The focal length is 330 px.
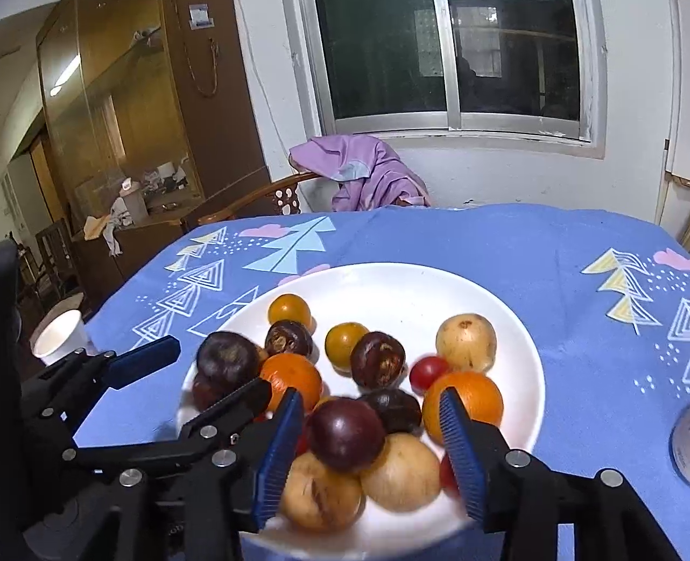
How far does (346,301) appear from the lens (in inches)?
12.21

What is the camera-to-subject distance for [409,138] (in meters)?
1.194

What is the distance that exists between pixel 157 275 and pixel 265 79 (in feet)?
3.570

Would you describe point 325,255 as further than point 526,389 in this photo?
Yes

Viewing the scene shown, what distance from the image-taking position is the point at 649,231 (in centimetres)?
31.8

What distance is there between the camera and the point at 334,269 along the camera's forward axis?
0.322 m

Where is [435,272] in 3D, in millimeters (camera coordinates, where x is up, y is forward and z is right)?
(8, 289, 80)

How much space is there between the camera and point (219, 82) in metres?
1.043

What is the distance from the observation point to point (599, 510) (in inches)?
1.80

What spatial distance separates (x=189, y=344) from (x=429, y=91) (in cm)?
126.8

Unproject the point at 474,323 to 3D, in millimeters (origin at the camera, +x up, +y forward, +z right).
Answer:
(-29, 212, 88)

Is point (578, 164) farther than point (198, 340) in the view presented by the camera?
Yes

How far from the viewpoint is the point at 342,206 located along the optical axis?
1.072m

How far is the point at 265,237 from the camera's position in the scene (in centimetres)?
49.4

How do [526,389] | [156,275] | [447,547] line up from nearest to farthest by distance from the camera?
1. [447,547]
2. [526,389]
3. [156,275]

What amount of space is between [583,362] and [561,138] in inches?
47.14

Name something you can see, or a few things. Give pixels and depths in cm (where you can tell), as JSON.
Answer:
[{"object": "white plate", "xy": [522, 353], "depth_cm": 19.8}, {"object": "paper cup", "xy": [62, 343]}]

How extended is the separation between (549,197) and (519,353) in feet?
3.718
